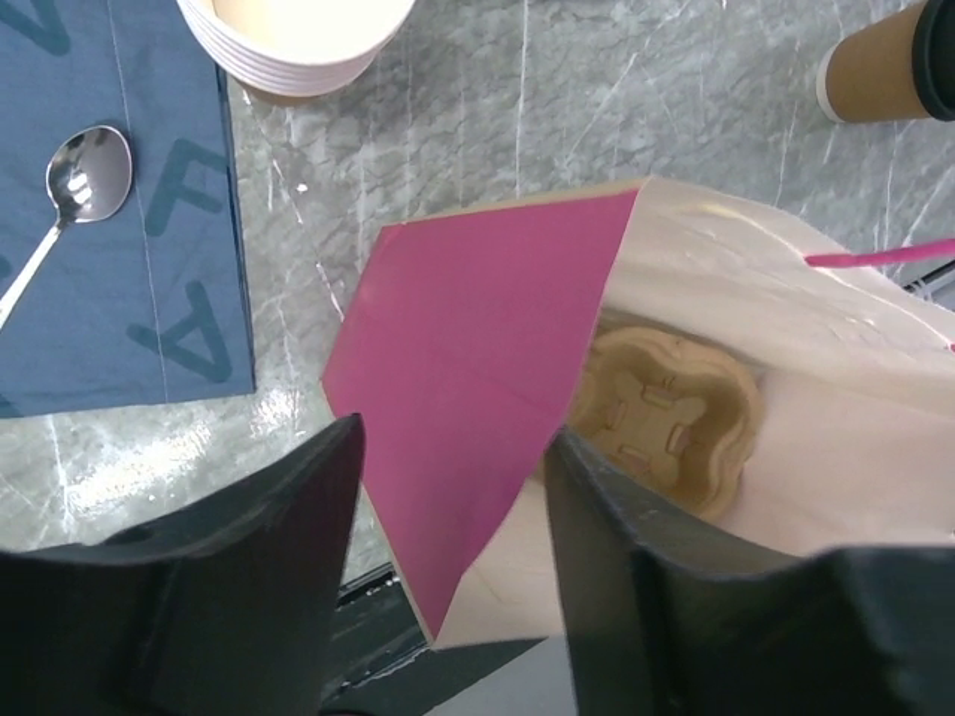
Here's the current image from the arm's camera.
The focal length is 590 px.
Q1. If the spoon @ 91,170 were pushed sideways toward the image's middle, would it go right or left?
A1. right

Q2. In a horizontally flipped copy of this image, which side of the black lid @ 933,48 would the spoon @ 91,170 be on, left or right?
A2. right

